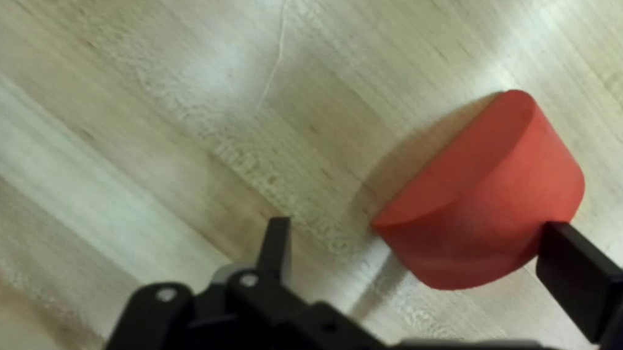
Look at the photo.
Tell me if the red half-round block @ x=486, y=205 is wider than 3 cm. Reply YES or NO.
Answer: YES
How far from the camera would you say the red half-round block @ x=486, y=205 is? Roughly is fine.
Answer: 15 cm
